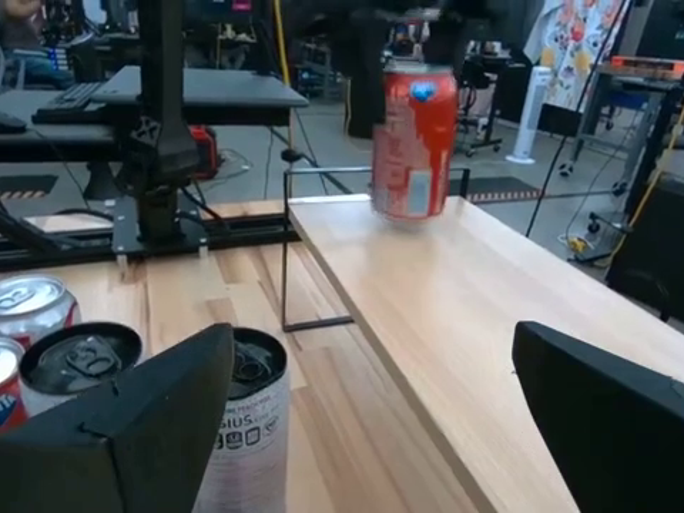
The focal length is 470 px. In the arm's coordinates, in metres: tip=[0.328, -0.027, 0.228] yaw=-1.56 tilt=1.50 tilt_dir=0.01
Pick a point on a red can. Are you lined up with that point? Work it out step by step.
Red can: pixel (413, 136)
Where the gripper would land, going straight down: below the picture
Offset right in the picture ≈ 0.047 m
Offset up in the picture ≈ 0.281 m
Picture right, in the arm's axes = (cos(yaw), sin(yaw)) = (cos(-1.56), sin(-1.56)) = (0.011, -1.000)
Picture up, in the arm's axes = (-sin(yaw), cos(yaw)) = (1.000, 0.011)
Move = offset right · picture right + offset up · picture up = 0.047 · (0.011, -1.000) + 0.281 · (1.000, 0.011) = (0.282, -0.044) m
Goal = tip + move = (0.328, -0.027) + (0.282, -0.044) = (0.610, -0.071) m
Length of the move = √(0.282² + (-0.044)²) = 0.285 m
Lined up (within 0.02 m)? 0.285 ≥ 0.02, so no
